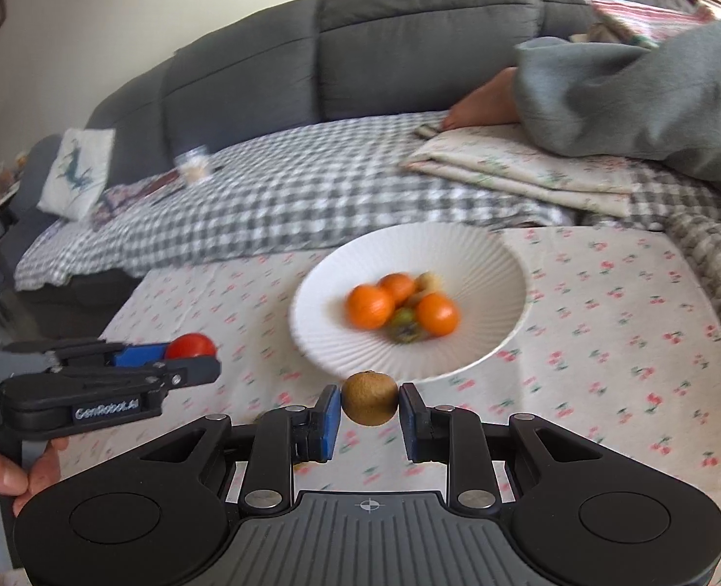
distance camera to the spot at (542, 334) - 29.4 cm
the white plate @ (492, 265) distance to camera - 33.7 cm
depth reading for the spot at (208, 45) - 95.4 cm
estimated depth of the spot at (395, 170) - 50.7 cm
front-most of the spot at (232, 60), the spot at (159, 129) - the spot at (232, 60)
nearest pick (the spot at (476, 73), the spot at (369, 213)) - the spot at (369, 213)
